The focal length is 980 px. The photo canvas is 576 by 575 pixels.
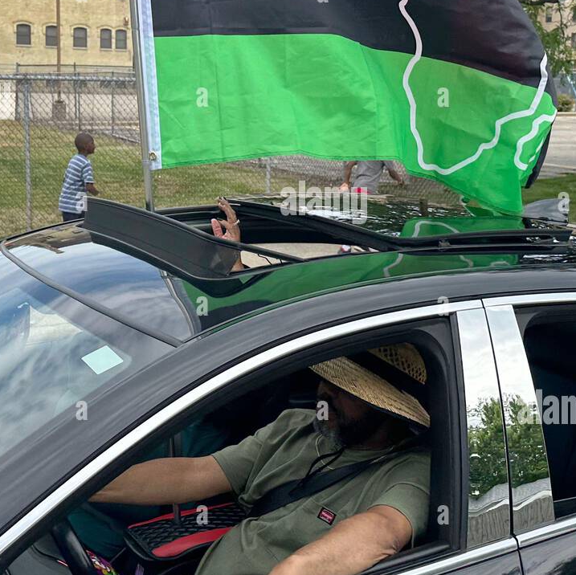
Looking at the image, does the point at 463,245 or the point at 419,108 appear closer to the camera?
the point at 463,245

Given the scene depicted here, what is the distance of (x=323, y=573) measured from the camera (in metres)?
2.08

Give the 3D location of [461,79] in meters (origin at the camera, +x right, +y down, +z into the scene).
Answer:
(0.67, -0.81, 3.74)

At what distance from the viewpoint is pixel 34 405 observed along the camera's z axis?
2.08 m

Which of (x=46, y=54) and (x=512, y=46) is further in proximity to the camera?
(x=46, y=54)

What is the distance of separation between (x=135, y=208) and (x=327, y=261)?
63cm

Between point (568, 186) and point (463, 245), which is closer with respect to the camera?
point (463, 245)

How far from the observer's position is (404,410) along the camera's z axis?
244 cm

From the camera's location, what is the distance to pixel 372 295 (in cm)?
219

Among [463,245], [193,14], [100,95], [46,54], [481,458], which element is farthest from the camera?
[46,54]

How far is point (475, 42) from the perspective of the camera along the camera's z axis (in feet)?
12.1

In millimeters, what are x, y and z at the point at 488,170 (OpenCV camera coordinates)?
(755, -441, 3647)

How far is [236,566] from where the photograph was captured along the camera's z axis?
2.48m

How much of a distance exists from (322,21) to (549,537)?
211 cm

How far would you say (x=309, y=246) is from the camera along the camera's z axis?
3176 mm

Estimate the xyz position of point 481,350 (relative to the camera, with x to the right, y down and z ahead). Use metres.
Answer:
(0.44, 0.14, 2.22)

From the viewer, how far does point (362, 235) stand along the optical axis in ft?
9.51

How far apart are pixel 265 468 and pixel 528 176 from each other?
1.53m

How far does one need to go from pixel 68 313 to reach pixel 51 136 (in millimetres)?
21542

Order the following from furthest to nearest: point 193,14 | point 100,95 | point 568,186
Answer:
point 100,95
point 568,186
point 193,14

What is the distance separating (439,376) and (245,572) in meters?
0.71

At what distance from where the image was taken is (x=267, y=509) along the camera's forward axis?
9.18 feet

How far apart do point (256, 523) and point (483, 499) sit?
0.69 metres
